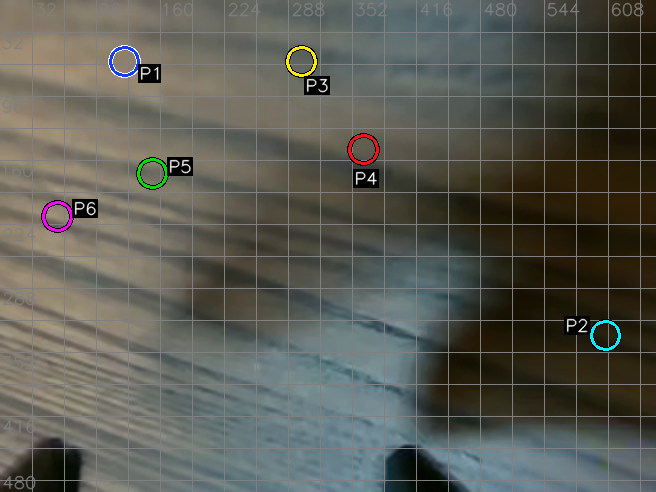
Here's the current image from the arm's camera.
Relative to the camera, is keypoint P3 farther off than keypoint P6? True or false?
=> False
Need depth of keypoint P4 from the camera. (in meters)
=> 0.090 meters
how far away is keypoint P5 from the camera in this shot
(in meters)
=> 0.100 meters
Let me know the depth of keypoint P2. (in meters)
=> 0.092 meters
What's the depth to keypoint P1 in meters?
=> 0.094 meters
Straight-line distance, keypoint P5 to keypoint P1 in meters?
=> 0.017 meters
